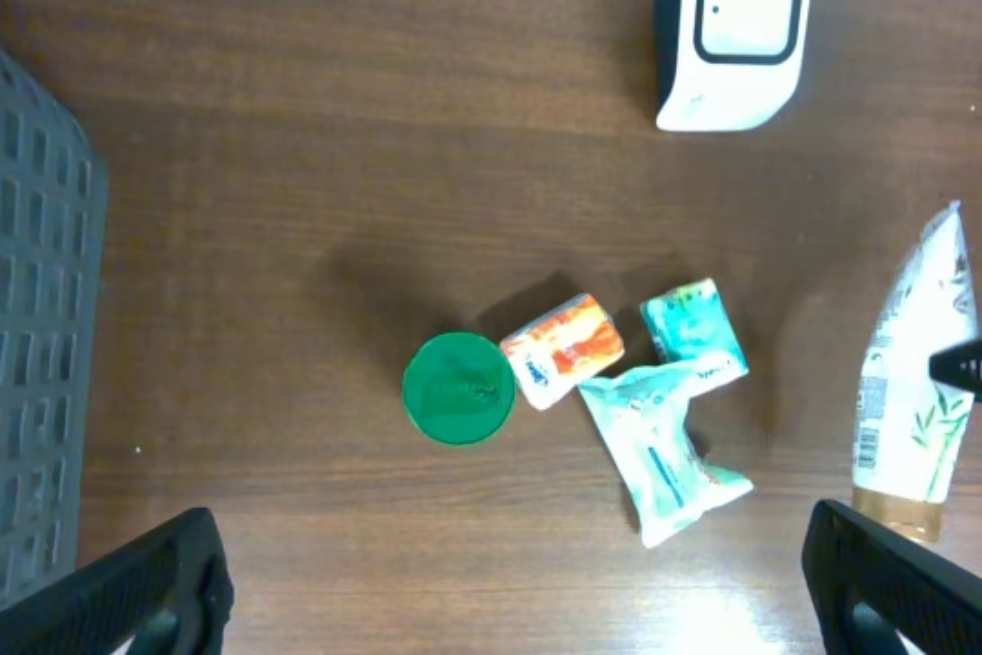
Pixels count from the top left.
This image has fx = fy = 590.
- Turning the camera which way, right or left, would succeed in moving the white Pantene sachet seen at [910, 408] toward the centre of the frame?
= right
- To stop the green packet seen at [639, 401] from being pushed sideways into the white Pantene sachet seen at [910, 408], which side of the green packet seen at [639, 401] should a stopper go on, left or right, as the camera sees it?
= right
- As a diptych made by cutting this image in two, which panel shows the green packet seen at [639, 401], right or left?
= right
